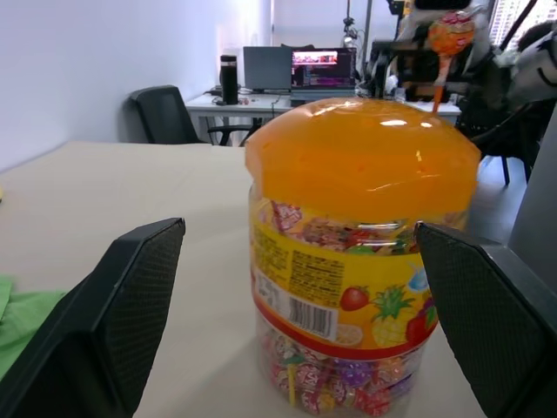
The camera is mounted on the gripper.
Question: Is the tub at <331, 383> nearer than 12 centimeters to the camera or not? Answer in JSON.
Answer: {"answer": false}

Question: Tell me the distance from the camera to pixel <504, 76>. In cm, please. Answer in JSON.
Answer: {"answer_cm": 40.7}

Question: Estimate how far from the lens pixel <142, 247> is. In cm, please. Answer in JSON.
Answer: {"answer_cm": 7.3}

